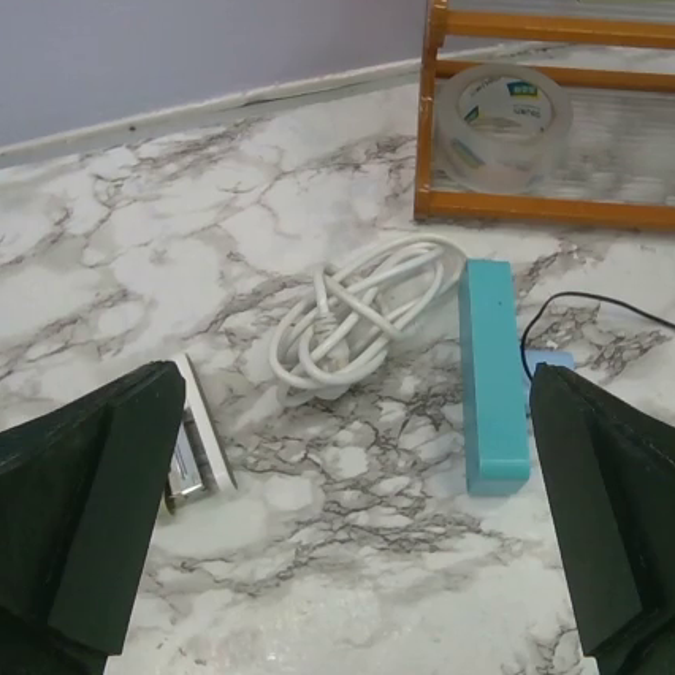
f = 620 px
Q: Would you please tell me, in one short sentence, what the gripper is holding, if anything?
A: The gripper is open and isn't holding anything between its jaws.
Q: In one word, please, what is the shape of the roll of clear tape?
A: Round
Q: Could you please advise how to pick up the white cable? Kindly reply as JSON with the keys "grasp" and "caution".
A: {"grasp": "Close the jaws gently around several of the loops together so the bundle lifts as one.", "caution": "Lift slowly, as loose loops may slip out or snag on nearby objects."}
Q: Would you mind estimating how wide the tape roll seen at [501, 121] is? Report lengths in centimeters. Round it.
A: 11
